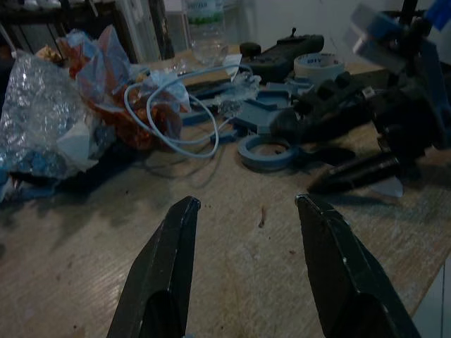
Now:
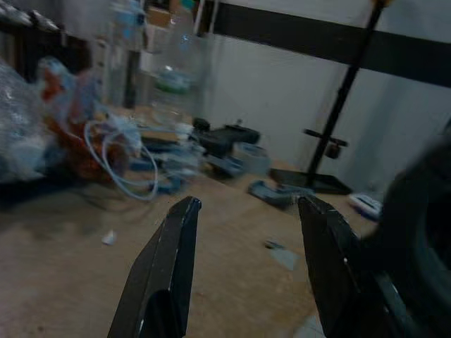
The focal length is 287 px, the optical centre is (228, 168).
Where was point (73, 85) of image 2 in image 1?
[98, 52]
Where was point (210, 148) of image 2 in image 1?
[267, 75]
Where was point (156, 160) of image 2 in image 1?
[210, 107]
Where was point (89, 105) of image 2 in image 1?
[120, 69]
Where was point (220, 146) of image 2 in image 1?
[278, 68]
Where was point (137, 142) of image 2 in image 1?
[182, 94]
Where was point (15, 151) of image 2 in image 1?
[62, 145]
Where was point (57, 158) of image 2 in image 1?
[107, 138]
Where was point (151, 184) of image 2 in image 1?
[212, 136]
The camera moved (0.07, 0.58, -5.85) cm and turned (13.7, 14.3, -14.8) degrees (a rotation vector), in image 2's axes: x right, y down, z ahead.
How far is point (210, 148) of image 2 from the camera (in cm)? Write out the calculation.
Match in image 1: (267, 75)
Lens distortion: small
Without the rotation = (267, 75) rotated by (-13.7, -14.3, 14.8) degrees = (208, 150)
Parallax in x = 208 - 210 = -2 px, too small to triangulate
Depth by eye ≈ 55.1 cm
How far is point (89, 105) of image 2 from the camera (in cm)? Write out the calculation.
Match in image 1: (120, 69)
Lens distortion: small
Without the rotation = (120, 69) rotated by (-13.7, -14.3, 14.8) degrees = (63, 99)
Parallax in x = 63 - 89 = -26 px
Pixels from centre = 63 - 228 = -165 px
Depth = (focal length × move right - pixels from centre × move ahead) / parallax = (287 × 0.07 - (-165) × (-5.85)) / (-26) = (20.09 - 965.25) / (-26) = -945.16 / (-26) = 36.4 cm
